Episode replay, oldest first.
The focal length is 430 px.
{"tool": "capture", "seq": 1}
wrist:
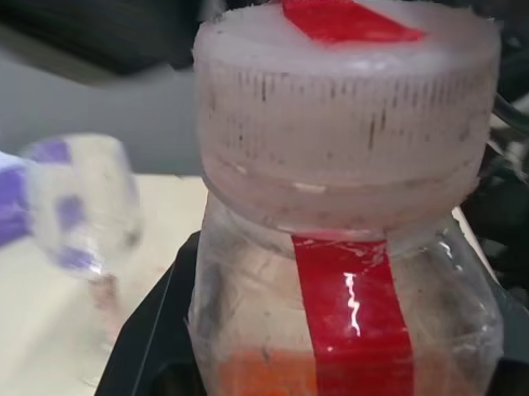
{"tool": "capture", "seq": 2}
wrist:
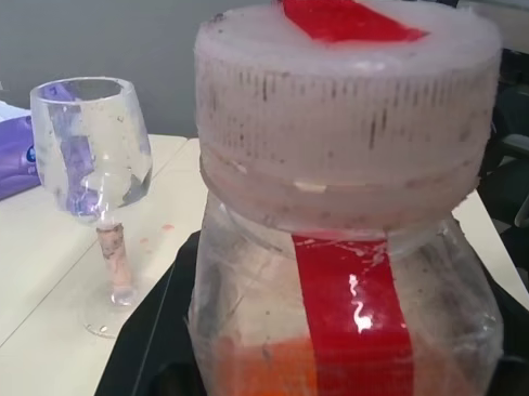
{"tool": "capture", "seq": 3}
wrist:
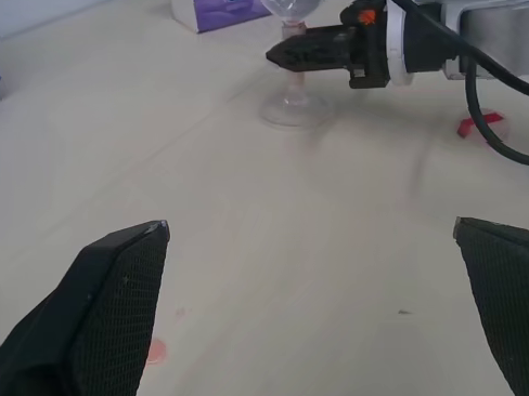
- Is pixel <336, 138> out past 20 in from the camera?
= No
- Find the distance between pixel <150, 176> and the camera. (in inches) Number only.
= 13.0
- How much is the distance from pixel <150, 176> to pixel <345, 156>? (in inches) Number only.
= 5.9
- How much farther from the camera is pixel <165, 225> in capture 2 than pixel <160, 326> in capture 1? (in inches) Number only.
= 14.8
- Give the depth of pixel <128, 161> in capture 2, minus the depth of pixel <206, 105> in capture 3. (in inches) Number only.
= -5.3
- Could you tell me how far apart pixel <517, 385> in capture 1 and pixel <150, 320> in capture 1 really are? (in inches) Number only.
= 2.2
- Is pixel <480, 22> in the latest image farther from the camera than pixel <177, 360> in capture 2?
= Yes
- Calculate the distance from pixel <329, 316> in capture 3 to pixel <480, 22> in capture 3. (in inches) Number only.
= 8.1
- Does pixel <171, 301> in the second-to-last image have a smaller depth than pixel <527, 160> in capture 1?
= Yes
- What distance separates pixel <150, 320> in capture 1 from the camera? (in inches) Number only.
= 2.6
